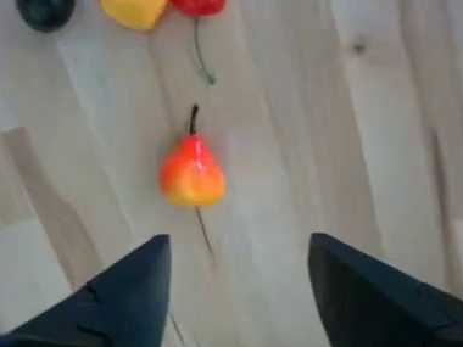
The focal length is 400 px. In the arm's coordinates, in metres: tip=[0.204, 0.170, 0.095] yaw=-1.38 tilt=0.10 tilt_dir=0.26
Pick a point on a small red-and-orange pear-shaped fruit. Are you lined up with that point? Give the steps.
Small red-and-orange pear-shaped fruit: at (193, 173)
Where the gripper would land: (231, 174)
Error right in the image ≈ -0.019 m
Error up in the image ≈ 0.006 m
Image right, in the arm's axes = (cos(yaw), sin(yaw)) = (cos(-1.38), sin(-1.38)) = (0.190, -0.982)
Image up, in the arm's axes = (-sin(yaw), cos(yaw)) = (0.982, 0.190)
Move = error right · image right + error up · image up = -0.019 · (0.190, -0.982) + 0.006 · (0.982, 0.190) = (0.002, 0.020) m
Goal = tip + move = (0.204, 0.170) + (0.002, 0.020) = (0.206, 0.190) m
Distance to move = √(0.002² + 0.020²) = 0.02010 m
Lined up (within 0.02 m)? 0.02010 ≥ 0.02, so no
